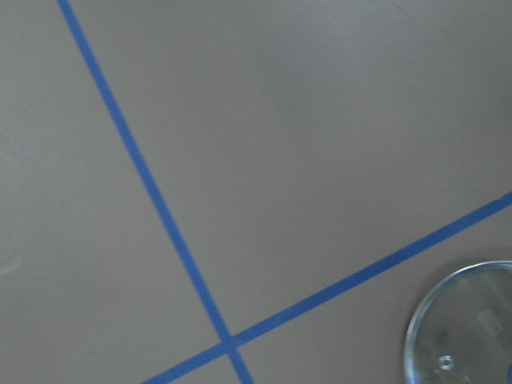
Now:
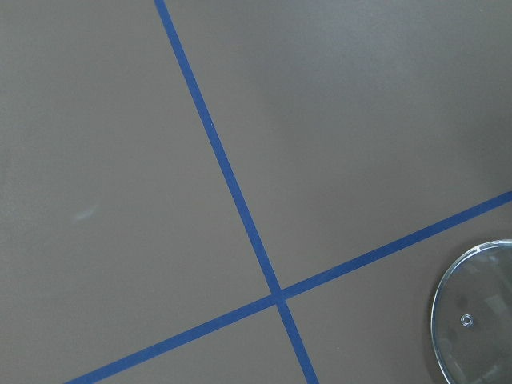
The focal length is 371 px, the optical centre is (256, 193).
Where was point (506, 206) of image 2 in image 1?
[494, 217]
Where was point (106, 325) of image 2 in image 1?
out of view
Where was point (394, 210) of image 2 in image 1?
[357, 233]
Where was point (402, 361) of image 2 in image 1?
out of view
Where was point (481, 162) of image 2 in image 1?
[462, 165]
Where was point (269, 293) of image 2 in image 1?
[218, 341]
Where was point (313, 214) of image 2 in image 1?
[262, 247]
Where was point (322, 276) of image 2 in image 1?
[276, 318]
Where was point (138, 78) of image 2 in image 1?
[53, 107]
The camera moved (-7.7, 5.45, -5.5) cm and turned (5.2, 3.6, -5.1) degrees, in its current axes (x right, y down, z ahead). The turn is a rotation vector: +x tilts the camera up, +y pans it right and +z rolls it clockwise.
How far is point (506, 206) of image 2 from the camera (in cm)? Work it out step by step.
In image 1: (494, 217)
Lens distortion: small
Without the rotation = (494, 217) rotated by (-5.2, -3.6, 5.1) degrees = (461, 269)
Shift in y = 269 - 206 = 63 px
Pixels from centre = 269 - 193 = 76 px
Depth = (focal length × move down - pixels from centre × move ahead) / shift = (371 × 5.45 - 76 × (-5.5)) / 63 = (2021.95 - (-418)) / 63 = 2439.95 / 63 = 38.7 cm
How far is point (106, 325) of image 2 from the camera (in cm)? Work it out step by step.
In image 1: out of view, so can't triangulate
Depth ≈ 34.2 cm
